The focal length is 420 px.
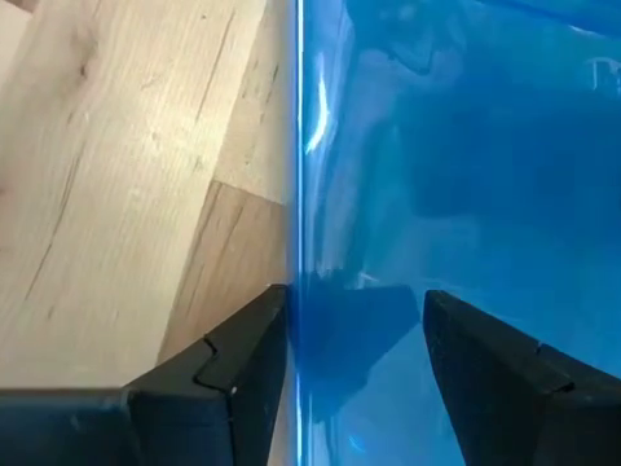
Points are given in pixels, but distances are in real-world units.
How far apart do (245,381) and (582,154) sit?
0.462 feet

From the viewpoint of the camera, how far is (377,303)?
0.118 meters

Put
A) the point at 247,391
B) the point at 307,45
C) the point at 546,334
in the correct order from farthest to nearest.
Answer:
the point at 546,334 > the point at 307,45 > the point at 247,391

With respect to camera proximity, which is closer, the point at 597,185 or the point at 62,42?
the point at 62,42

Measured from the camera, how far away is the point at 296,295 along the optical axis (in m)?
0.111

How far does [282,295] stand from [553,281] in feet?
0.315

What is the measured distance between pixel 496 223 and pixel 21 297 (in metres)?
0.125

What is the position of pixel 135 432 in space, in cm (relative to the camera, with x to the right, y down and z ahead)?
(-1.4, 1.6, 3.5)

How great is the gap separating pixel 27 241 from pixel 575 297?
0.158 meters

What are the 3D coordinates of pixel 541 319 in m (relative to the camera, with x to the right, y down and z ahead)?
(0.077, 0.029, 0.135)

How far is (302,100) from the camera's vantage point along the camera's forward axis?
11.4cm

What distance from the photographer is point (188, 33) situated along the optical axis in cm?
10.1

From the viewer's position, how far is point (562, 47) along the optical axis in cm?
13.9

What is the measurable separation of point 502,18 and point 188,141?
10.7 cm

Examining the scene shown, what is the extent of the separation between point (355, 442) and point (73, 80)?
11.2cm

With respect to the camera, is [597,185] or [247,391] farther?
[597,185]

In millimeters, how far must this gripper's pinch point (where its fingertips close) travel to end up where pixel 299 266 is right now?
21

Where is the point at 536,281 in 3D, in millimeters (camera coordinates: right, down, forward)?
(75, 16, 134)

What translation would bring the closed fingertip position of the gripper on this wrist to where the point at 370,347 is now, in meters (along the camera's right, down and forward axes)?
(0.002, 0.012, 0.008)

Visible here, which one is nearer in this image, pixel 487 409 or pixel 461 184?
pixel 487 409

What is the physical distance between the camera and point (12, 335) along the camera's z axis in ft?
0.267

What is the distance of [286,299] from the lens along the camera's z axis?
0.099 metres

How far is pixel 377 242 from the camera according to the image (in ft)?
0.388

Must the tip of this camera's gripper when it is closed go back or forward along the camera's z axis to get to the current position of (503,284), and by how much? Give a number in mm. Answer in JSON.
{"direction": "forward", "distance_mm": 22}

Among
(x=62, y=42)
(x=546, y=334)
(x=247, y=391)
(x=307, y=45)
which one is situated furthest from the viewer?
(x=546, y=334)

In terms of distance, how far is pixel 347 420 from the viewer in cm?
11.4

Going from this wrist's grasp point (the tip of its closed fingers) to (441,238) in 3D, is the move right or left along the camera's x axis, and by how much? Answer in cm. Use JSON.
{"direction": "right", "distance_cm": 2.5}
